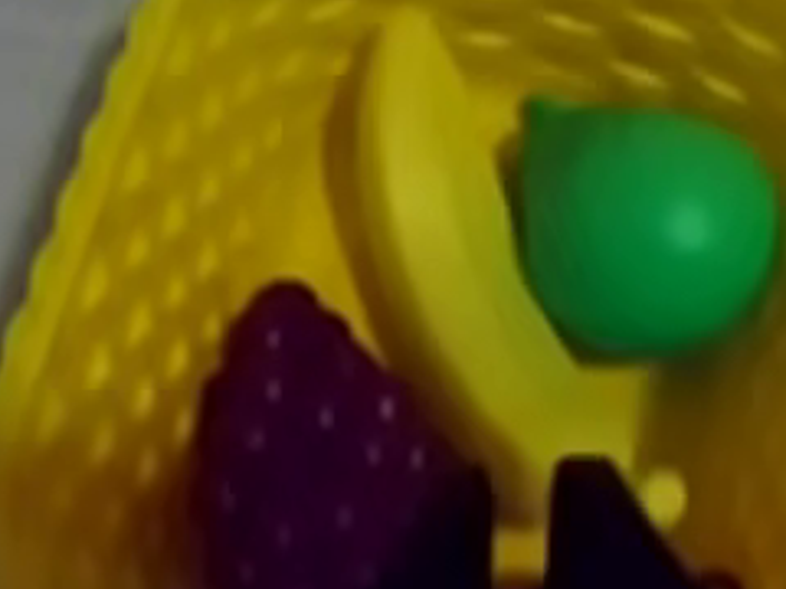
1. the green fruit seen at <646, 184> how wide
a) 11.0 cm b) 16.9 cm c) 7.2 cm
c
